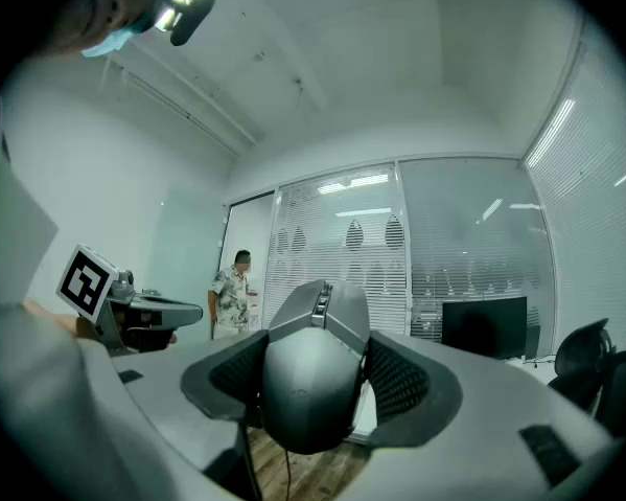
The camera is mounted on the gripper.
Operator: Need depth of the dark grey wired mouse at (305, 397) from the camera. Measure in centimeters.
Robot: around 6.7 cm
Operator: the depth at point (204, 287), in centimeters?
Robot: around 170.6 cm
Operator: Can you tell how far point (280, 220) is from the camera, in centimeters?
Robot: around 157.6 cm
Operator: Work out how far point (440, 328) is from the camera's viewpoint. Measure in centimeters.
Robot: around 78.1 cm
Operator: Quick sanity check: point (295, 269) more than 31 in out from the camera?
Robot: yep
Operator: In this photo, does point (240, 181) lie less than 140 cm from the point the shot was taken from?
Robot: nope
